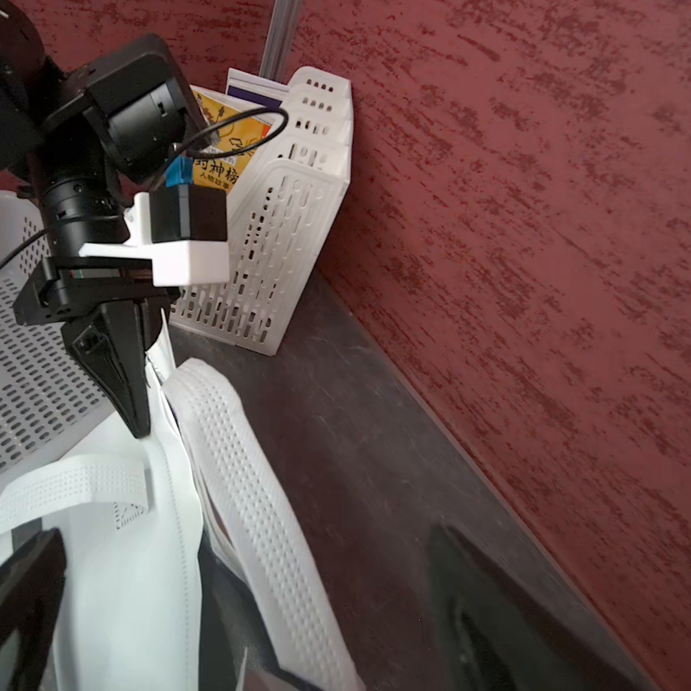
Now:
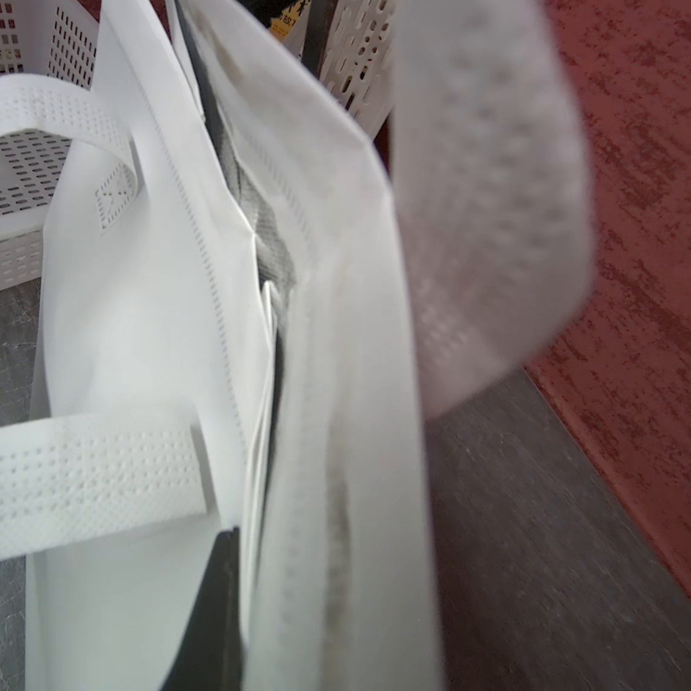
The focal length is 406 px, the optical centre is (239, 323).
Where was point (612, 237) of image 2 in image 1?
[499, 336]
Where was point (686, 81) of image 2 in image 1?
[521, 229]
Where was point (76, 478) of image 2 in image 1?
out of view
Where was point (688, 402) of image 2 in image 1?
[575, 467]
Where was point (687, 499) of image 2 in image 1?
[591, 543]
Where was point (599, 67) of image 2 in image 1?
[463, 211]
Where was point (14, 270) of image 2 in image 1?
hidden
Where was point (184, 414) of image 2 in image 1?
out of view
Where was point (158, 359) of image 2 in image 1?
[167, 651]
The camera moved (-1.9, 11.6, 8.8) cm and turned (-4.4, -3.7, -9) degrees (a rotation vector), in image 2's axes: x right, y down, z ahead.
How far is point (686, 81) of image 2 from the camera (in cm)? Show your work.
Same point in image 1: (521, 229)
Lens distortion: small, but non-square pixels can throw off triangulation
Estimated depth ≈ 35.6 cm
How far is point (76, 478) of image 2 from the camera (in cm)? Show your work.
Same point in image 1: out of view, so can't triangulate
Estimated depth ≈ 8.9 cm
